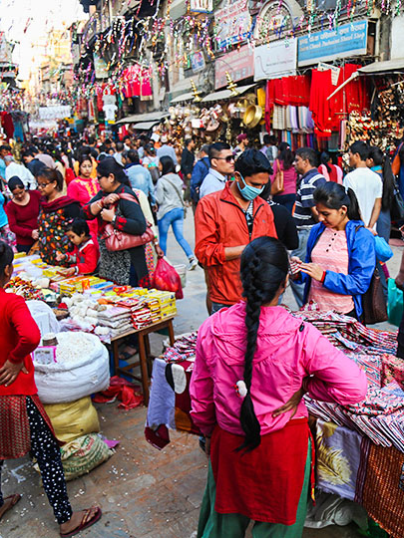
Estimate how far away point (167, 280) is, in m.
4.660
